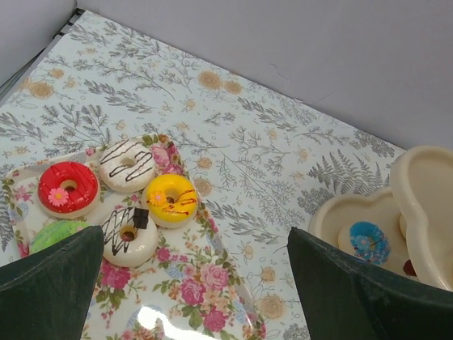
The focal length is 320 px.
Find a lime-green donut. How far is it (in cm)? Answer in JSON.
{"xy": [57, 231], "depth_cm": 32.8}
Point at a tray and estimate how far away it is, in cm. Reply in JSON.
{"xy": [177, 315], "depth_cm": 35.1}
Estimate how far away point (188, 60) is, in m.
0.53
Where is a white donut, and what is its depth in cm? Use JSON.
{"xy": [127, 167], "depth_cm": 38.0}
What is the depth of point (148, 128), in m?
0.45
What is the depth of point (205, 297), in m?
0.37
